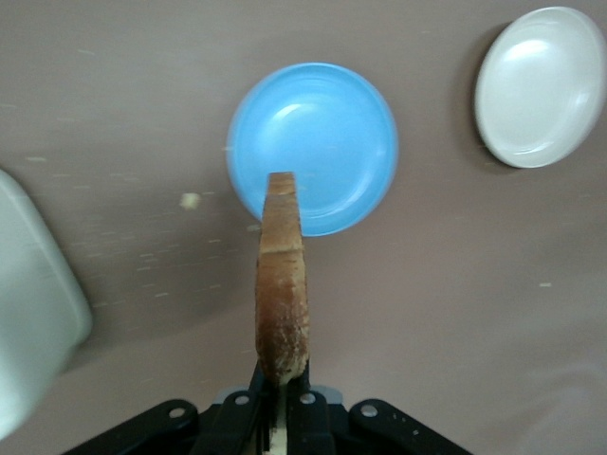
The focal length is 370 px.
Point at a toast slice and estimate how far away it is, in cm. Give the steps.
Pixel: (284, 275)
Endpoints: (256, 279), (306, 279)
Size in pixels = 306 − 256 = 50 px
Real size ≈ 1.7 cm
Distance from the camera = focal length × real size ÷ size in pixels = 370 × 1.7 ÷ 50 = 12.6 cm
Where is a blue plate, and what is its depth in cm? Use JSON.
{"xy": [313, 147], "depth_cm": 44.3}
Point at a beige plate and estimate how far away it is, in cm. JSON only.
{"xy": [541, 85], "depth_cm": 48.7}
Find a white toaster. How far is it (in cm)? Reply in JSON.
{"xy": [28, 323], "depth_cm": 31.8}
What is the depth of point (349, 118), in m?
0.441
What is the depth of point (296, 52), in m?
0.415
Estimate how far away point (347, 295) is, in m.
0.521
